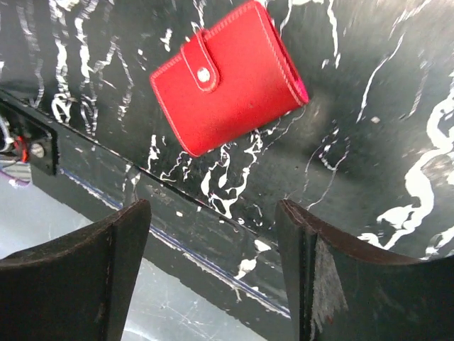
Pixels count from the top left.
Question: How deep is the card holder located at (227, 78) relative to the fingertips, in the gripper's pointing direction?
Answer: Roughly 8.9 cm.

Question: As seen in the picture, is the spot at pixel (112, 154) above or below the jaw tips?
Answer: Above.

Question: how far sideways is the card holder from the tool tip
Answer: 0.9 cm right.

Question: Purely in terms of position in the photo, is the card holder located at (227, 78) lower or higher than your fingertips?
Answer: Higher.

